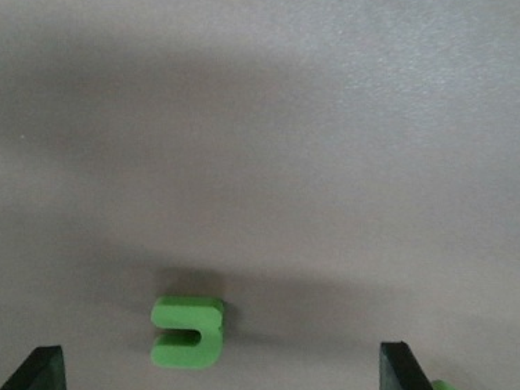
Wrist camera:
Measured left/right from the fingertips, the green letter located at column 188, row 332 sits 1.4 cm to the left.
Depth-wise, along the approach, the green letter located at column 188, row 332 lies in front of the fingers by 2.5 cm.
